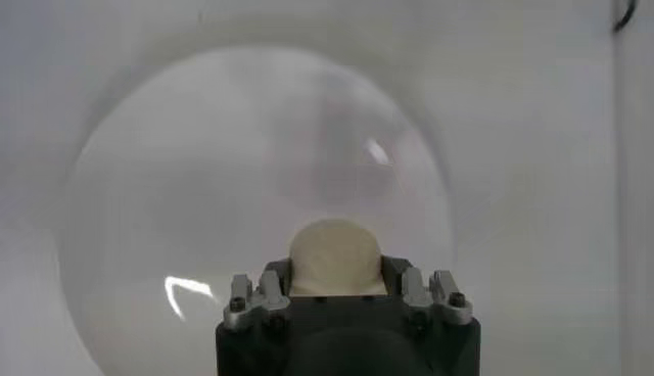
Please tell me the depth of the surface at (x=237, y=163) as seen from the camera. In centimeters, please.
approx. 29.9 cm
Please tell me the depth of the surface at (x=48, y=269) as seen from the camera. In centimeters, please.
approx. 27.6 cm
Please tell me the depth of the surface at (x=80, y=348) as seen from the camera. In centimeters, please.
approx. 27.5 cm
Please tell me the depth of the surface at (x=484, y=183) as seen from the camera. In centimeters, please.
approx. 33.6 cm
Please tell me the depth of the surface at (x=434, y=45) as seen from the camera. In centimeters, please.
approx. 33.9 cm
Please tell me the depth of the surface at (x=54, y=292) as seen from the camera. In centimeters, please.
approx. 27.6 cm
